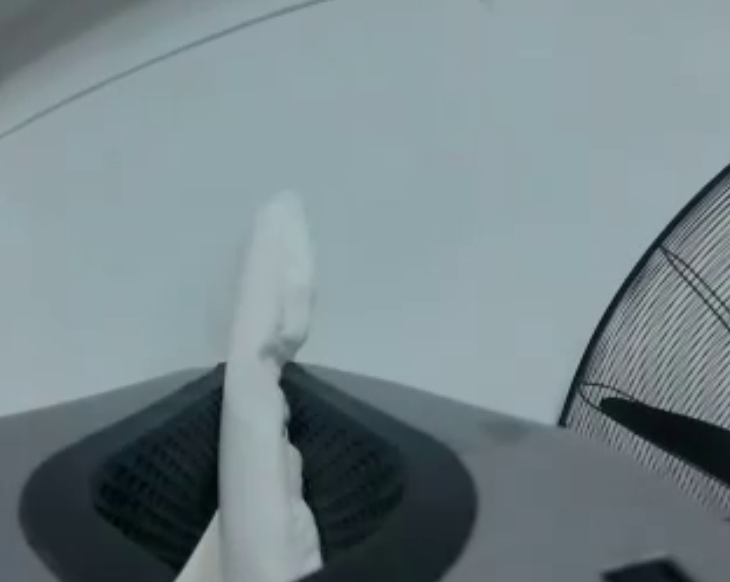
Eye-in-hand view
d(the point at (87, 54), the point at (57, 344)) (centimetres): 107
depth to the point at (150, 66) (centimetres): 75
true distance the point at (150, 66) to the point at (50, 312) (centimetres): 76
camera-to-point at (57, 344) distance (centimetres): 65
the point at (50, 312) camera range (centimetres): 66
